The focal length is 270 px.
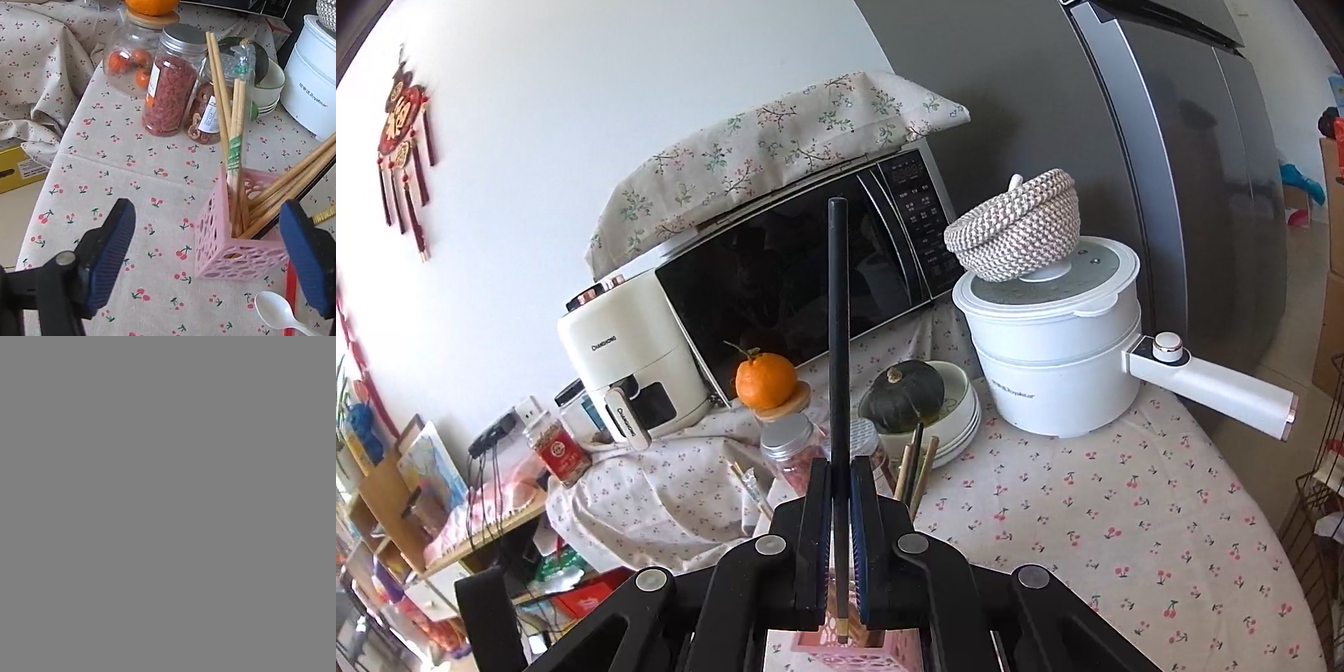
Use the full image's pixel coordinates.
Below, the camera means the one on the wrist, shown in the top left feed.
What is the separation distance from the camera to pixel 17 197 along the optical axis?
1.952 feet

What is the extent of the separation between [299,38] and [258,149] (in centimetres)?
22.9

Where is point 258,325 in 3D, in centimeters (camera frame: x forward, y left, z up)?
(23.1, -8.4, -16.4)

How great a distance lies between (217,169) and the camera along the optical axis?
0.359 m

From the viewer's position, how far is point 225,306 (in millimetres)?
243

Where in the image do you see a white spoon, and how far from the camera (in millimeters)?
(272, 308), 240 millimeters

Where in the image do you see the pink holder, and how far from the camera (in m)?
(236,246), 0.186 m

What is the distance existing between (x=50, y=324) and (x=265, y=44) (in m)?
0.727

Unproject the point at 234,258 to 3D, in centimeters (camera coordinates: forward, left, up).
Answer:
(21.7, -5.4, -7.8)

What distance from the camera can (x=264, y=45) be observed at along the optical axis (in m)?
0.623

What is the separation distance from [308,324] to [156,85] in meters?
0.333

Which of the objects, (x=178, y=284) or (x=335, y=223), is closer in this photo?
(x=178, y=284)

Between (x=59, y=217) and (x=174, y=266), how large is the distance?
129 millimetres

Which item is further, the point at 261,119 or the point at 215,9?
the point at 215,9

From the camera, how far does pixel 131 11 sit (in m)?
0.345

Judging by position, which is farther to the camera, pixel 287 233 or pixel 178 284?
pixel 178 284

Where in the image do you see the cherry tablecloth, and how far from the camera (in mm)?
(147,320), 223 mm

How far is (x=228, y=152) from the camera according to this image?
20.7cm

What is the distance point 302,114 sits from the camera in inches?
17.15

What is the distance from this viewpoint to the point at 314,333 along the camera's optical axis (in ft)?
0.722
